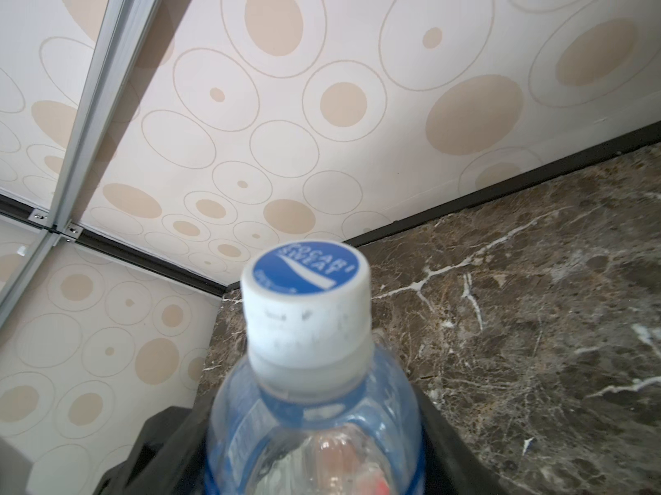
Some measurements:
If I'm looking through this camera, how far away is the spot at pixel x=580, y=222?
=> 31.6cm
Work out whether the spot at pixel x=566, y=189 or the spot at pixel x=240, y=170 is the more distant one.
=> the spot at pixel x=240, y=170
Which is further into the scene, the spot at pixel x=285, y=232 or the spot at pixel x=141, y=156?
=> the spot at pixel x=285, y=232
